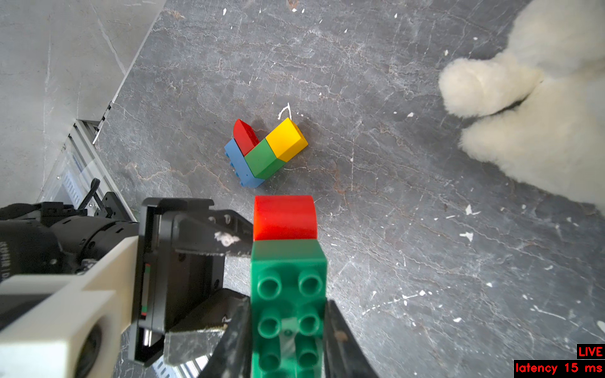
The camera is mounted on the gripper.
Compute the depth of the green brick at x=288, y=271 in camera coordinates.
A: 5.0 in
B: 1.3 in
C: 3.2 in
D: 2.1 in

C: 3.2 in

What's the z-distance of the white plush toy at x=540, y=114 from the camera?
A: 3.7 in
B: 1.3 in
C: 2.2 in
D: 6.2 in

D: 6.2 in

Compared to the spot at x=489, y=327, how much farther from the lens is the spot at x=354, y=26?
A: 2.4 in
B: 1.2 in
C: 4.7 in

A: 2.4 in

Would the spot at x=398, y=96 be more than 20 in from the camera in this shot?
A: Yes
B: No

B: No

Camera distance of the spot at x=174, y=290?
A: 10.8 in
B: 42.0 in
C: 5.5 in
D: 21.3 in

C: 5.5 in

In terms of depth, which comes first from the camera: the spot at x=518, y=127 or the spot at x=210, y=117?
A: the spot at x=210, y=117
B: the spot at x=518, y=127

B: the spot at x=518, y=127

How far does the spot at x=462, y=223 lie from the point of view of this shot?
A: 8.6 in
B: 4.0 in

A: 8.6 in

